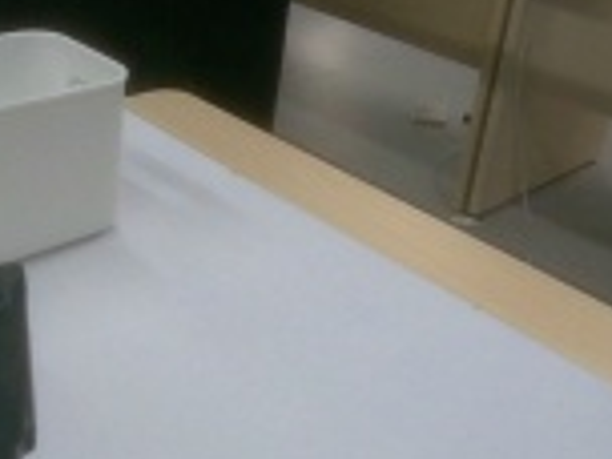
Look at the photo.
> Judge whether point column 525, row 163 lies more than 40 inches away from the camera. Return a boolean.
True
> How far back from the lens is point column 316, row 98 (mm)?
2513 millimeters.
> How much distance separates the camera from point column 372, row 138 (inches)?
90.6 inches.
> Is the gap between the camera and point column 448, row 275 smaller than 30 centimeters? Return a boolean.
False
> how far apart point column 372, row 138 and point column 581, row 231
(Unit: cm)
60.2 centimeters.
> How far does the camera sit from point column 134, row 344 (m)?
0.417 meters.
